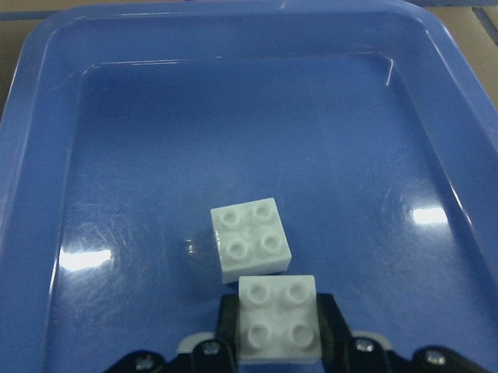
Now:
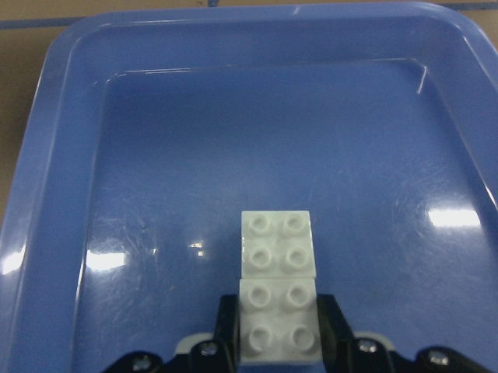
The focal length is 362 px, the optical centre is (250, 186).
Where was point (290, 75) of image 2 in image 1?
[263, 68]
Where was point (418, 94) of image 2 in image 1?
[386, 86]
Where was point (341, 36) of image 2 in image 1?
[312, 30]
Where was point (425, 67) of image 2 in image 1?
[391, 60]
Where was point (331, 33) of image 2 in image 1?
[301, 27]
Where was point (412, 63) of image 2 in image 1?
[380, 56]
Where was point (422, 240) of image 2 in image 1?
[384, 222]
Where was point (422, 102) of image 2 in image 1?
[389, 93]
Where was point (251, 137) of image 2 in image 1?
[224, 126]
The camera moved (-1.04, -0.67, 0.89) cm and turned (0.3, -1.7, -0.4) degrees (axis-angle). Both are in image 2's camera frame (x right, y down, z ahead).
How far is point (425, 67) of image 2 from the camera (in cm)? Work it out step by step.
Match in image 1: (391, 60)
Lens distortion: small
Without the rotation = (391, 60) rotated by (-0.3, 1.7, 0.4) degrees = (404, 62)
Disparity in x = 404 - 425 = -21 px
Pixels from centre = 404 - 250 = 154 px
Depth = (focal length × move right - pixels from centre × move ahead) / disparity = (362 × (-1.04) - 154 × 0.89) / (-21) = (-376.48 - 137.06) / (-21) = -513.54 / (-21) = 24.5 cm
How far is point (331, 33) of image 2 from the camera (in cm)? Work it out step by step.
Match in image 1: (301, 27)
Lens distortion: small
Without the rotation = (301, 27) rotated by (-0.3, 1.7, 0.4) degrees = (313, 29)
Disparity in x = 313 - 331 = -18 px
Pixels from centre = 313 - 250 = 63 px
Depth = (focal length × move right - pixels from centre × move ahead) / disparity = (362 × (-1.04) - 63 × 0.89) / (-18) = (-376.48 - 56.07) / (-18) = -432.55 / (-18) = 24.0 cm
